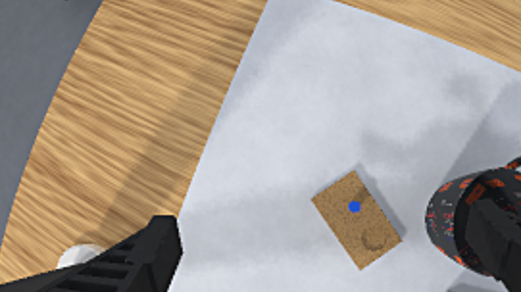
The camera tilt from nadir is 11 deg.
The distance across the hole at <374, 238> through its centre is 2.6 centimeters.
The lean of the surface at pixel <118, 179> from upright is 90 deg.
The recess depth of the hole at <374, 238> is 0.5 centimeters.
